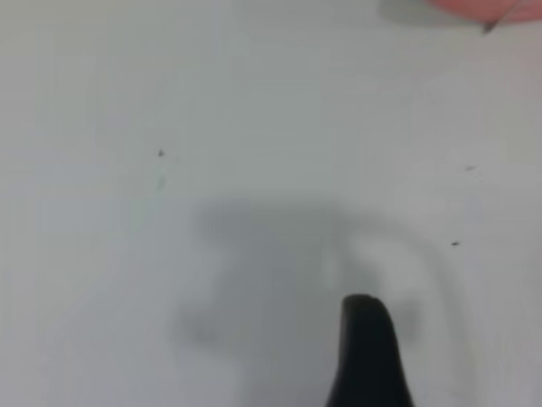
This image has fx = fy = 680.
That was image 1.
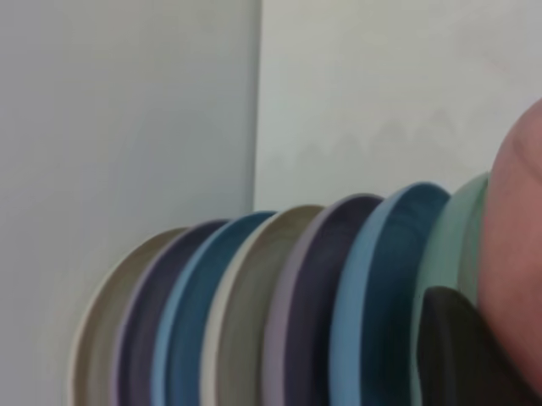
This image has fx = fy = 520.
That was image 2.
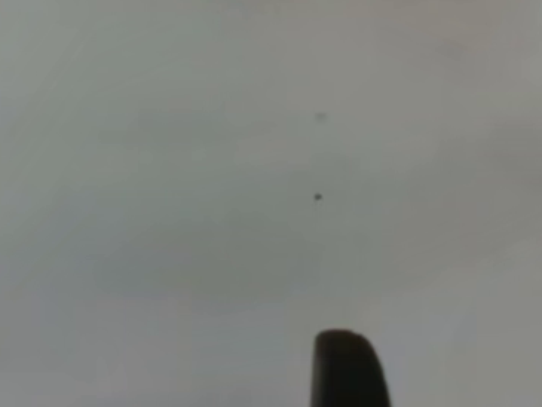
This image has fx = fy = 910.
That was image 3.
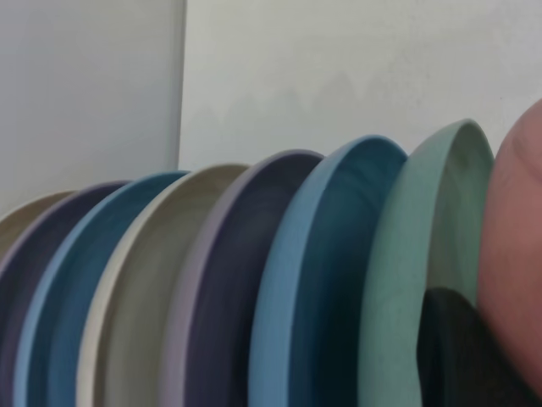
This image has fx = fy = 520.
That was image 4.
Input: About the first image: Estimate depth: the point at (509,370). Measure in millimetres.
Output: The camera is 466 millimetres from the point at (509,370).
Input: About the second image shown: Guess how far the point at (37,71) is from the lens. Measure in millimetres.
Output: Estimated at 356 millimetres.
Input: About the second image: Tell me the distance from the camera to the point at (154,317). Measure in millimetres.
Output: Close to 302 millimetres.
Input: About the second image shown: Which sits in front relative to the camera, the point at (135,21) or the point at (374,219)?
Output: I'd say the point at (374,219).
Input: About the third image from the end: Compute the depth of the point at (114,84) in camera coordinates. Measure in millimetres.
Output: Estimated at 405 millimetres.
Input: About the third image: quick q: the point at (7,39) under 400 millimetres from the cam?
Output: nope
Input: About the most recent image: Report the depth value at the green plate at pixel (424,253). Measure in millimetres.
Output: Somewhere near 151 millimetres.
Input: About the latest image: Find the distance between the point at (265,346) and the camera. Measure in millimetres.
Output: Approximately 164 millimetres.
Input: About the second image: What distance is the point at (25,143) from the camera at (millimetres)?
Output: Approximately 350 millimetres.
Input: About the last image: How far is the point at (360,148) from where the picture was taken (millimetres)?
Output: Close to 222 millimetres.
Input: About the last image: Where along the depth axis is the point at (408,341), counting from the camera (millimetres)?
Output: It's 142 millimetres away.
